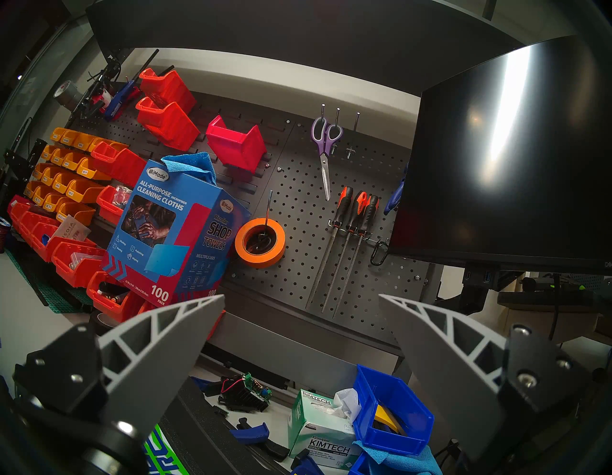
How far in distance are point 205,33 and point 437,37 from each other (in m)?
0.69

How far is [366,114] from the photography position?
2.549 feet

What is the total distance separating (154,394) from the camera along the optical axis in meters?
0.06

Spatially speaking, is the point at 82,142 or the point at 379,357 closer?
the point at 379,357

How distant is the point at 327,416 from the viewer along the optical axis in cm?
37.6

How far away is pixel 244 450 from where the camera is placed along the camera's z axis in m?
0.19

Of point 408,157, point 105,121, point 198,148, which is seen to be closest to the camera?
point 408,157

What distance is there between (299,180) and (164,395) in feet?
1.92

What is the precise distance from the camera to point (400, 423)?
37.2 centimetres

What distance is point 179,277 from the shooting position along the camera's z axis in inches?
15.17

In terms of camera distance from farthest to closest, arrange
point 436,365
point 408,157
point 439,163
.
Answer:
1. point 408,157
2. point 439,163
3. point 436,365

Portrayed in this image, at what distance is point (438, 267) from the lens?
1.768 feet

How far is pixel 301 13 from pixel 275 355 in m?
0.83

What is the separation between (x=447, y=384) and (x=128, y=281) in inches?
19.33

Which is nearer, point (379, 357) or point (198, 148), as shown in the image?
point (379, 357)

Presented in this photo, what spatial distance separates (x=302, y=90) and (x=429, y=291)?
782 mm

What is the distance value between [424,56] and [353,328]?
27.02 inches

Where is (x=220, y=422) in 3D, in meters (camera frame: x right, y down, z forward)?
(-0.088, 0.201, 0.221)

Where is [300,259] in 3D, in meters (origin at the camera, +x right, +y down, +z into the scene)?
(-0.003, 0.058, 0.570)

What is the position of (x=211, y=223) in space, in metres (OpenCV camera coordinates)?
(-0.165, -0.021, 0.419)

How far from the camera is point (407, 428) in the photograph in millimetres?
348

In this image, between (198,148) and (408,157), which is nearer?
(408,157)

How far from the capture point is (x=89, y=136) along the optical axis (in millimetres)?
634
